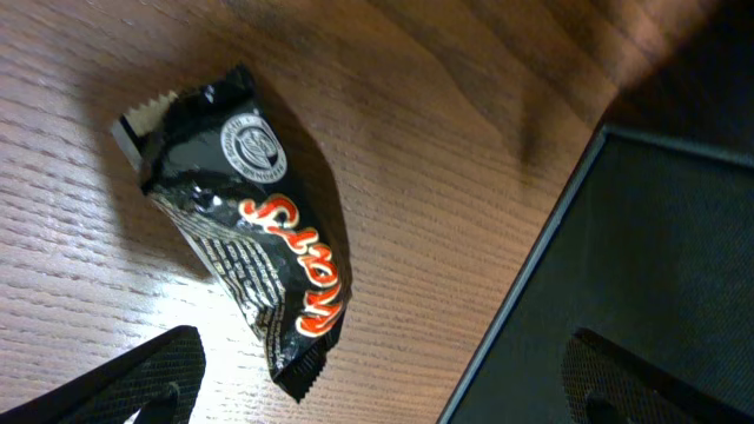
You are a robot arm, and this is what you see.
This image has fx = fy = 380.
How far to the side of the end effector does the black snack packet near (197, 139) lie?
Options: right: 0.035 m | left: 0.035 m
left: 0.035 m
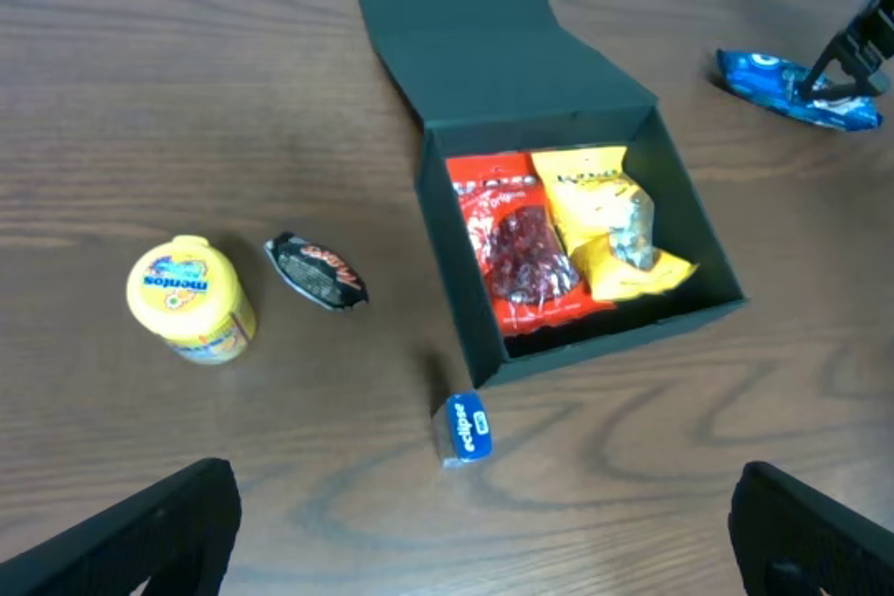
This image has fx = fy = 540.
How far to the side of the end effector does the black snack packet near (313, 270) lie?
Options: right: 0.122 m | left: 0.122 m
left: 0.122 m
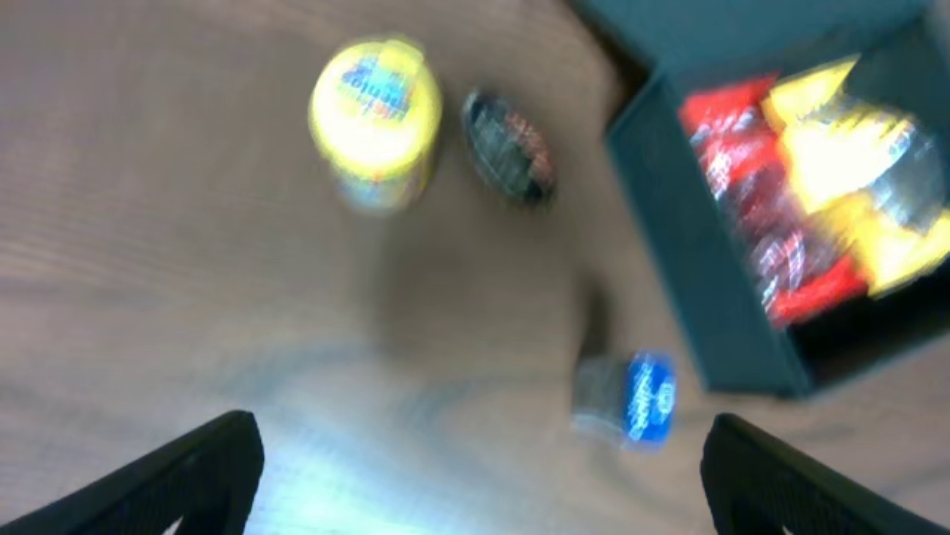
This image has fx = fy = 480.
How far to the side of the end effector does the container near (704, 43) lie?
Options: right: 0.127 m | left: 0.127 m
right: 0.127 m
